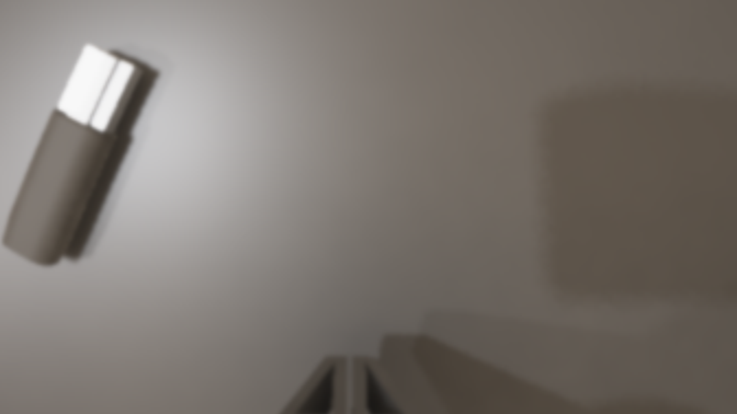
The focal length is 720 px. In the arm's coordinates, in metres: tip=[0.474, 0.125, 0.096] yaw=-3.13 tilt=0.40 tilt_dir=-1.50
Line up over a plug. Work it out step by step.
Plug: at (69, 158)
Spot straight below the gripper: (353, 340)
Gap right in the picture ≈ -0.059 m
Gap up in the picture ≈ 0.040 m
Picture right, in the arm's axes = (cos(yaw), sin(yaw)) = (cos(-3.13), sin(-3.13)) = (-1.000, -0.012)
Picture up, in the arm's axes = (-sin(yaw), cos(yaw)) = (0.012, -1.000)
Move = gap right × picture right + gap up × picture up = -0.059 × (-1.000, -0.012) + 0.040 × (0.012, -1.000) = (0.059, -0.039) m
Goal = tip + move = (0.474, 0.125) + (0.059, -0.039) = (0.533, 0.086) m
Distance to move = √(0.059² + (-0.039)²) = 0.071 m
Lined up to begin with (within 0.02 m)? 0.071 ≥ 0.02, so no
